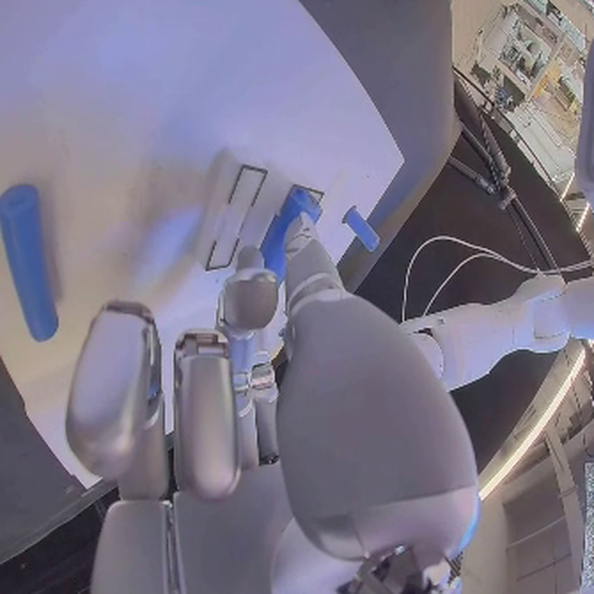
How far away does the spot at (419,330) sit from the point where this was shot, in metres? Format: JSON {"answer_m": 0.35}
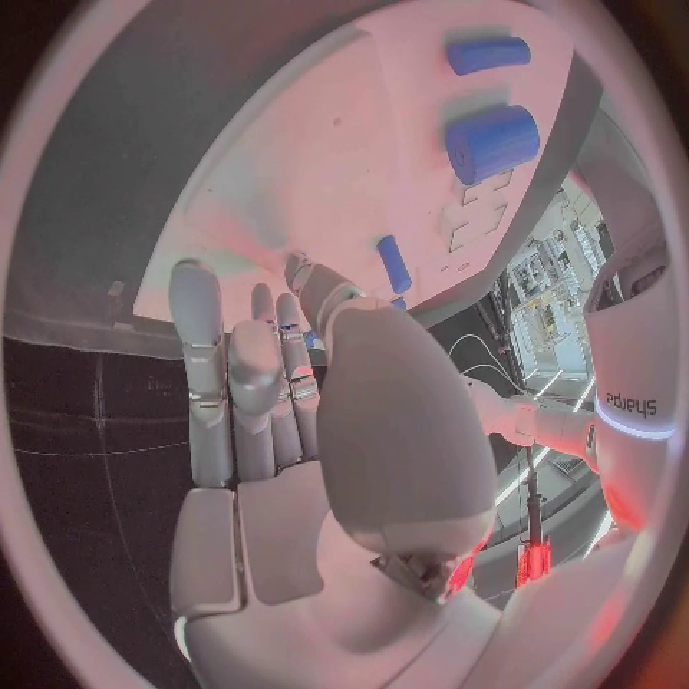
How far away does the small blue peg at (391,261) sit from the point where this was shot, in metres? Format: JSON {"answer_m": 0.15}
